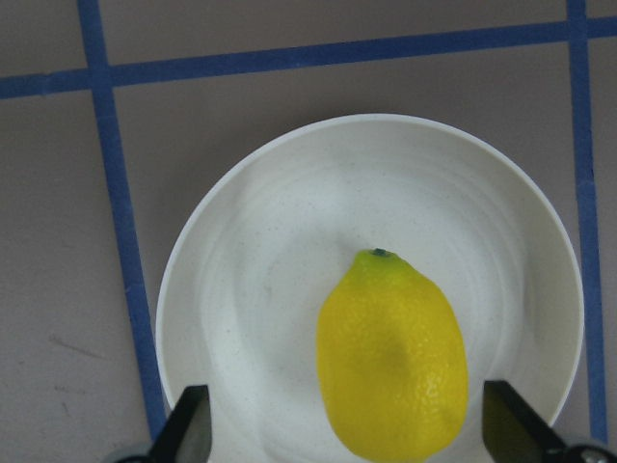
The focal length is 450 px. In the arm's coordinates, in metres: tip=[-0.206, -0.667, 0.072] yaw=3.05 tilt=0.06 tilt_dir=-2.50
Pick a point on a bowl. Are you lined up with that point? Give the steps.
Bowl: at (412, 187)
Going straight down, the gripper lands at: (340, 382)
Error right in the image ≈ 0.040 m
Error up in the image ≈ 0.076 m
Image right, in the arm's axes = (cos(yaw), sin(yaw)) = (cos(3.05), sin(3.05)) = (-0.996, 0.091)
Image up, in the arm's axes = (-sin(yaw), cos(yaw)) = (-0.091, -0.996)
Move = error right · image right + error up · image up = 0.040 · (-0.996, 0.091) + 0.076 · (-0.091, -0.996) = (-0.047, -0.072) m
Target = tip + move = (-0.206, -0.667) + (-0.047, -0.072) = (-0.253, -0.739) m
Length of the move = √((-0.047)² + (-0.072)²) = 0.086 m
Lined up (within 0.02 m)? 0.086 ≥ 0.02, so no
